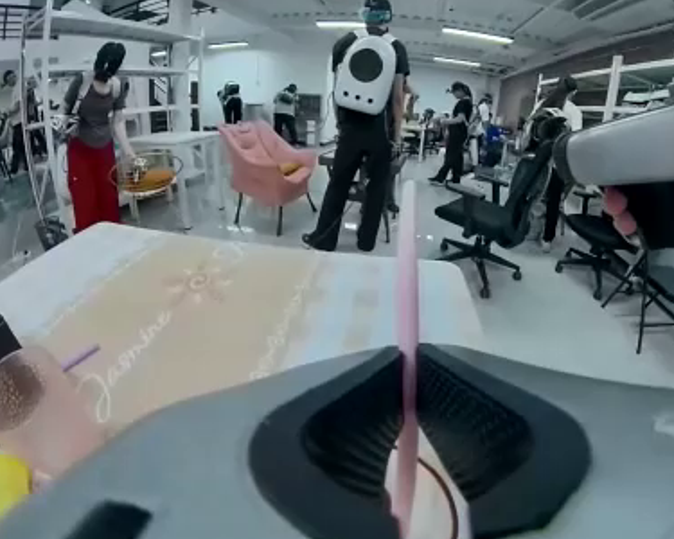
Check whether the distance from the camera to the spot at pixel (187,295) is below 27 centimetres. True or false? False
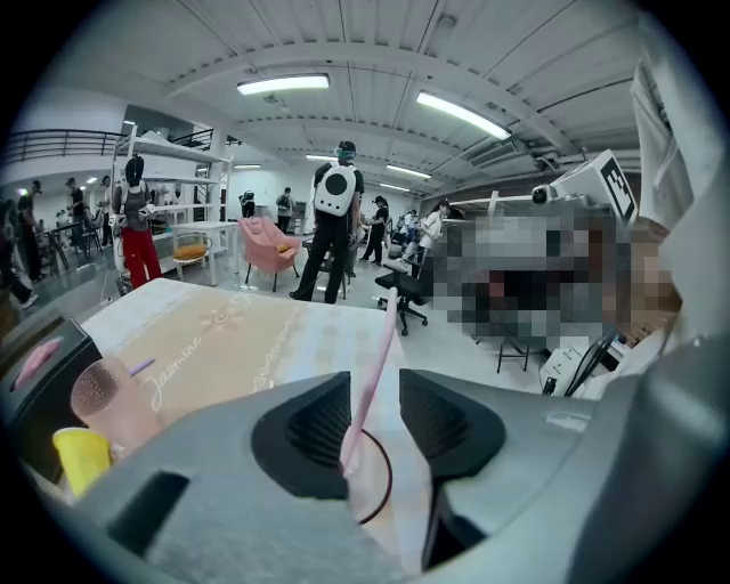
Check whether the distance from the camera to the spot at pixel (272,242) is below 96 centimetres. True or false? False
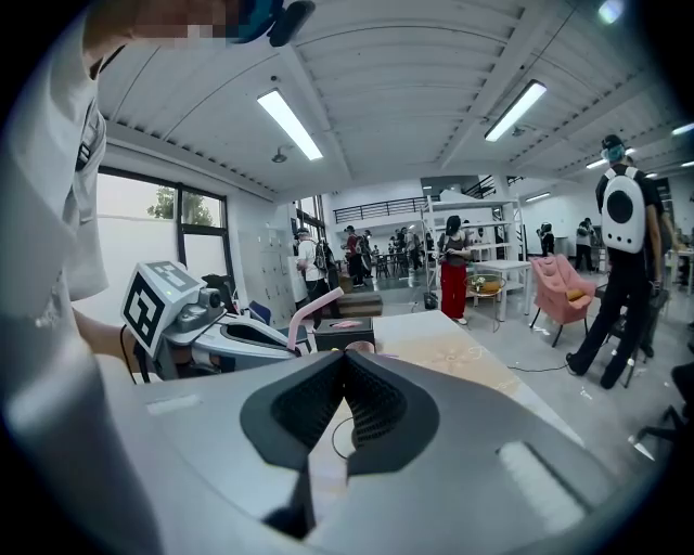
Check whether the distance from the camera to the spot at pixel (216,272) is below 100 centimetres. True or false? False
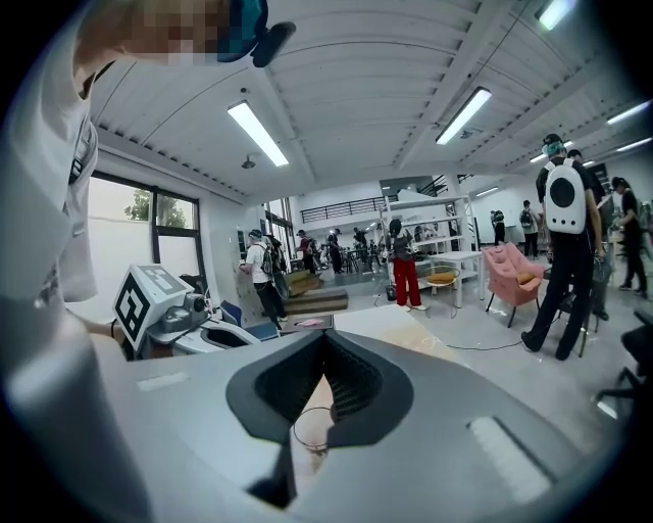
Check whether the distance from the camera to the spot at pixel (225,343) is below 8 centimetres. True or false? False
